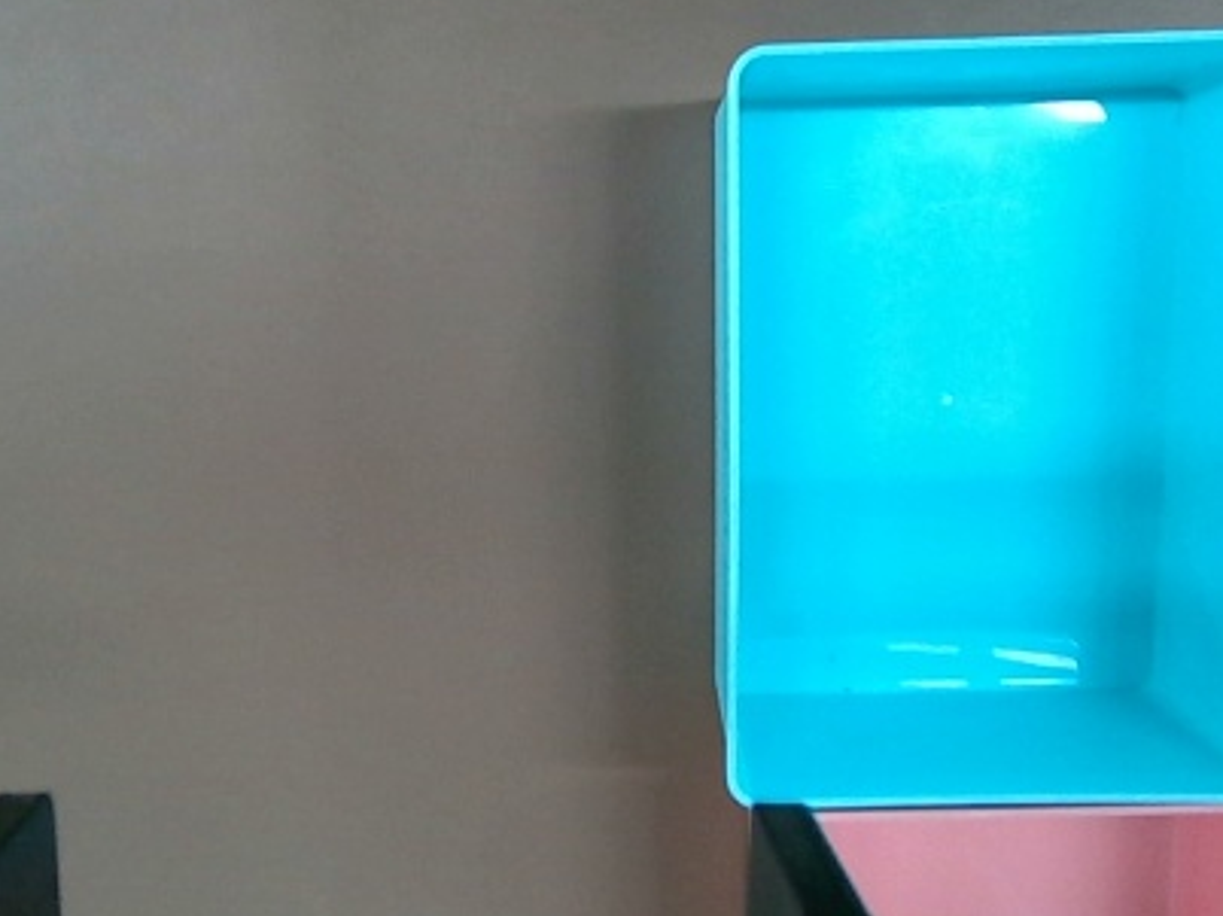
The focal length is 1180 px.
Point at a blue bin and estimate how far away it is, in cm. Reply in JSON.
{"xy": [1026, 272], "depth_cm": 56.5}
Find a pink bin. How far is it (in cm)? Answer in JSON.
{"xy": [1114, 914], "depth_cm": 60.7}
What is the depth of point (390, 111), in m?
0.569
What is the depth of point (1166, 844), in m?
0.600
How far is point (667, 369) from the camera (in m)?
0.580
